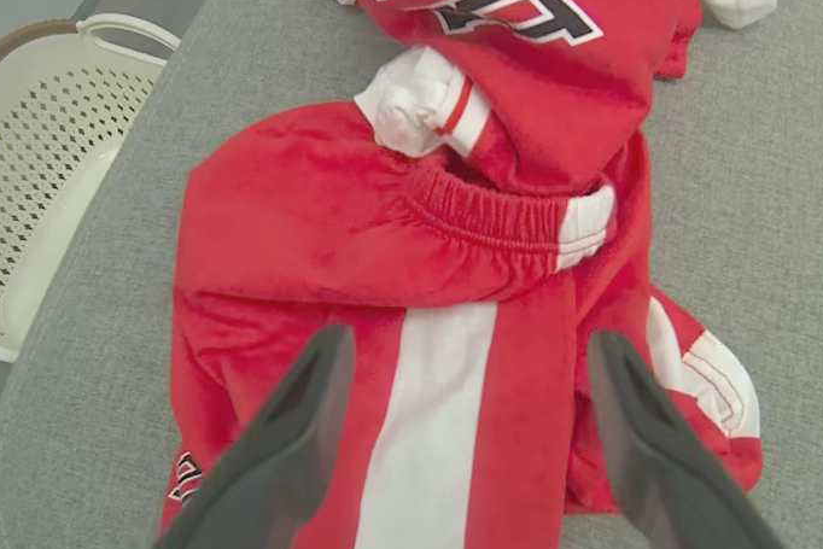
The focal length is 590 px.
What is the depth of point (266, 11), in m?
0.292
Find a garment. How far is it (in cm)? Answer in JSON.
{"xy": [453, 263], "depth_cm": 18.6}
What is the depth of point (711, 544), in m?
0.067
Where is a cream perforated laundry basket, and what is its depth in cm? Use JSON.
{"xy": [7, 215], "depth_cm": 53.1}
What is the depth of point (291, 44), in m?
0.281
